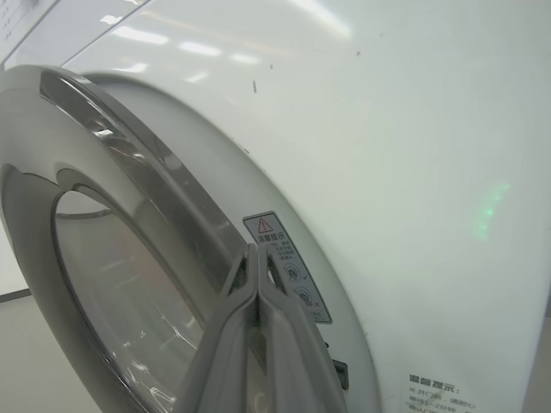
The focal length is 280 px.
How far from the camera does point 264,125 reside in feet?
0.584

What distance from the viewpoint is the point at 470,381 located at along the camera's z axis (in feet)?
0.536

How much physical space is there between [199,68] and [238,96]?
0.034 meters

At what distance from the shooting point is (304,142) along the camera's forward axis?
170 mm

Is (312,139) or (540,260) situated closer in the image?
(540,260)

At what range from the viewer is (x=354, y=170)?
16.0 centimetres

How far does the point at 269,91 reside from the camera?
6.58 inches

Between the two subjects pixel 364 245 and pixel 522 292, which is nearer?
pixel 522 292

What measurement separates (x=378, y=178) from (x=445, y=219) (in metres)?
0.037

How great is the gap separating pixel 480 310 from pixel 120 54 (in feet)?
0.943

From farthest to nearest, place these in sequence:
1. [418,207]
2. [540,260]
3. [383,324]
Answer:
[383,324] > [418,207] > [540,260]

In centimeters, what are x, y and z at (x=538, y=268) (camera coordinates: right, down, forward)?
(10.8, 2.6, 12.1)

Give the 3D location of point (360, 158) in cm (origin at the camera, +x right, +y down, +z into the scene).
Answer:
(4.4, -2.5, 15.5)

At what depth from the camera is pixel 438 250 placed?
151 millimetres

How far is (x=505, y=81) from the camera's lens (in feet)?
0.301

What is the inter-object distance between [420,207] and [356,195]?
0.033 meters

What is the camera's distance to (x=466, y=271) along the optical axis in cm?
14.5

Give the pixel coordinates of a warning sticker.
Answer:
(286, 263)
